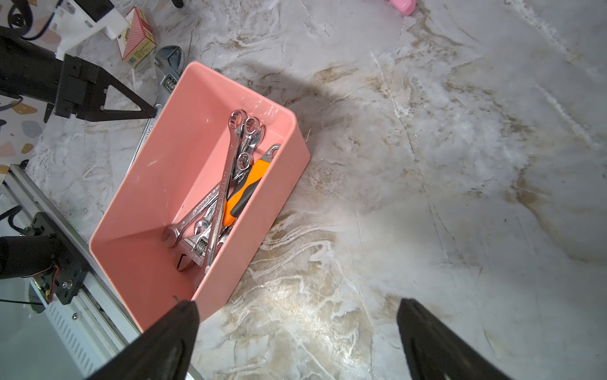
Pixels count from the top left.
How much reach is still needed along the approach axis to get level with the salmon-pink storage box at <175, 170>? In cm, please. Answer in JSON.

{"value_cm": 19.7}

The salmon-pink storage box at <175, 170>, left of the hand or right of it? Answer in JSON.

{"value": "left"}

